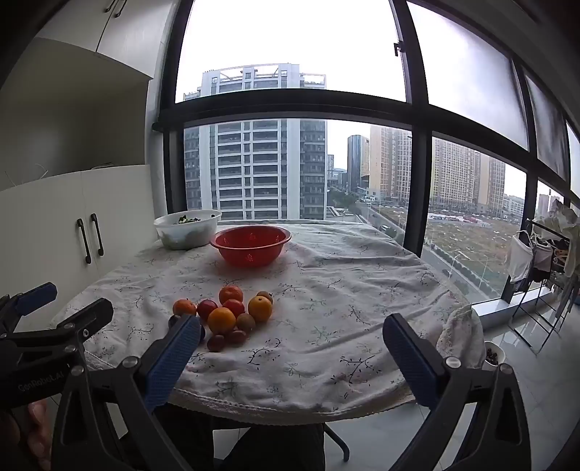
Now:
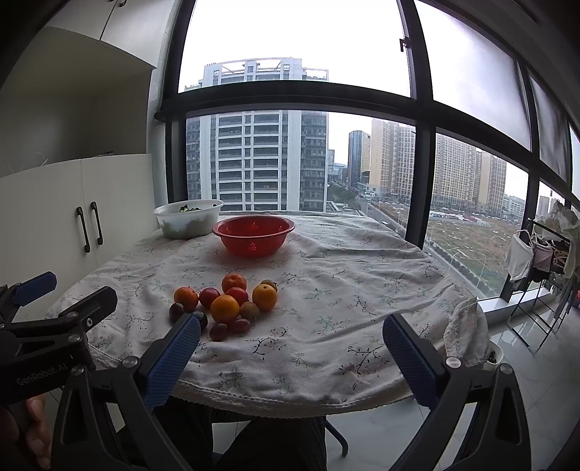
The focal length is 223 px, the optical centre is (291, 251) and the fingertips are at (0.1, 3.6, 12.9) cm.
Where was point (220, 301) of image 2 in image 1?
[217, 313]
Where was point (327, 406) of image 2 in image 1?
[319, 414]
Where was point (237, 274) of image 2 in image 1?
[234, 286]
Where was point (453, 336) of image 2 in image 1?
[446, 344]
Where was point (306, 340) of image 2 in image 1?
[300, 350]
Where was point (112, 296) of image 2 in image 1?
[108, 307]
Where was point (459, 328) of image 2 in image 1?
[452, 336]
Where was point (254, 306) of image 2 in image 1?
[250, 318]
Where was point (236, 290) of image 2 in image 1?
[233, 302]
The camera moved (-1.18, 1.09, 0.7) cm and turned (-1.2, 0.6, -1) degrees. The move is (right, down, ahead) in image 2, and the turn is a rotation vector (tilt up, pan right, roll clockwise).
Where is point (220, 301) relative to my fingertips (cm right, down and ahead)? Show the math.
Same point in image 1: (217, 313)
Lens distortion: small
Corrected for the turn = (217, 313) rotated by (1.2, -0.6, 1) degrees = (214, 307)
Disparity in x = 214 - 220 = -6 px, too small to triangulate
Depth ≈ 26.9 cm
Right of the camera ≈ -9.0 cm
Down from the camera ≈ 6.4 cm
Offset = (right, down, depth) - fingertips = (-9.0, 6.4, 26.9) - (0.1, 3.6, 12.9) = (-9.1, 2.8, 14.0) cm
Is that point where the fingertips would close? no
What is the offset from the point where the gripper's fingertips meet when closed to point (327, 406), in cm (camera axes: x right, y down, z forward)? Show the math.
Same point in image 1: (319, 414)
Lens distortion: too large to triangulate
Depth ≈ 17.0 cm
Right of the camera ≈ 3.4 cm
Down from the camera ≈ 14.5 cm
Offset = (right, down, depth) - fingertips = (3.4, 14.5, 17.0) - (0.1, 3.6, 12.9) = (3.3, 10.9, 4.1) cm
Is that point where the fingertips would close? no
